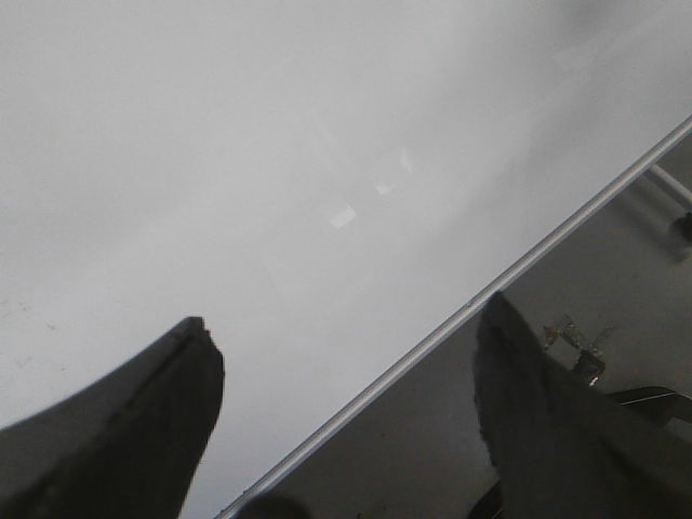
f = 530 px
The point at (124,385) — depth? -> approx. 8.2cm
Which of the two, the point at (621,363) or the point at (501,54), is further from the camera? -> the point at (621,363)
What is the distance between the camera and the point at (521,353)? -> approx. 9.6cm
